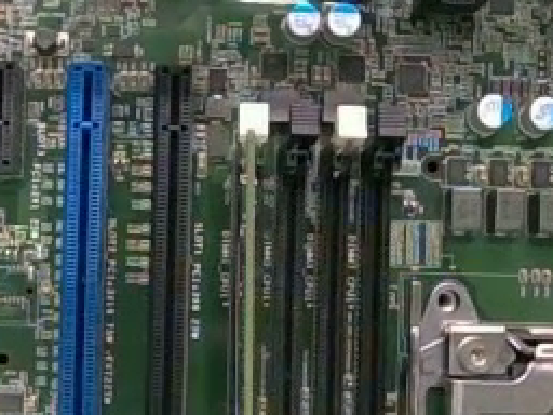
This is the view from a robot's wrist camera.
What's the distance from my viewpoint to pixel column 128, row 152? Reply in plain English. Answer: The z-distance from the camera to pixel column 128, row 152 is 20.4 cm.
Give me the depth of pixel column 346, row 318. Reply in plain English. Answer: Seen from the camera, pixel column 346, row 318 lies at a depth of 20.4 cm.
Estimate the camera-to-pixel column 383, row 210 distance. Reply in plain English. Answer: In this image, the depth of pixel column 383, row 210 is roughly 20.4 cm.
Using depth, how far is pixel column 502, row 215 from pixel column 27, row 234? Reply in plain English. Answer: The vector from pixel column 502, row 215 to pixel column 27, row 234 has a length of 11.3 cm.
